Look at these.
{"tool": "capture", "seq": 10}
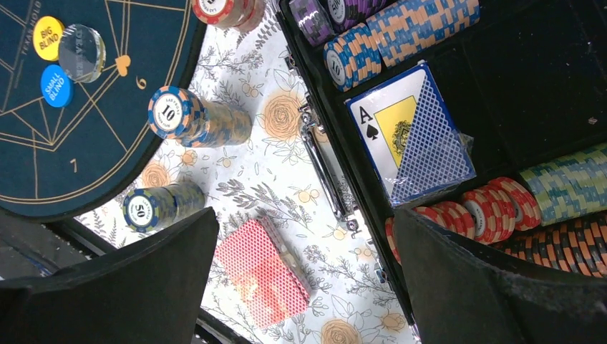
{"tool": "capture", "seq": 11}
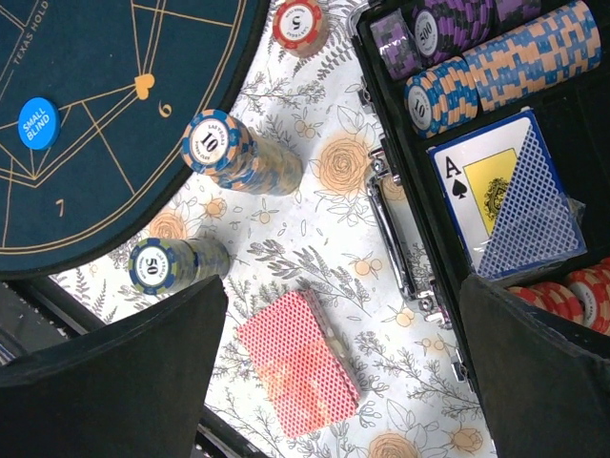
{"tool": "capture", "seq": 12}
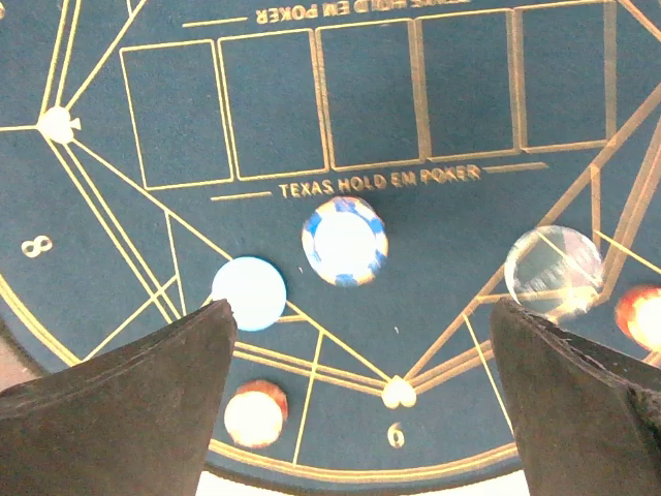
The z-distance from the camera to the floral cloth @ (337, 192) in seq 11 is 311 millimetres.
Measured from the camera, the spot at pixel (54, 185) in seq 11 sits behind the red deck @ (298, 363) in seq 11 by 122 millimetres.
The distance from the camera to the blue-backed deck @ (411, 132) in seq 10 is 230 millimetres.
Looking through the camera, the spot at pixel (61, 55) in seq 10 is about 354 millimetres away.
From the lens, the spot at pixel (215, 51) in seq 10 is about 309 millimetres away.
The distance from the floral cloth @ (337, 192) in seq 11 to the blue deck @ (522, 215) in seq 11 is 131 millimetres.
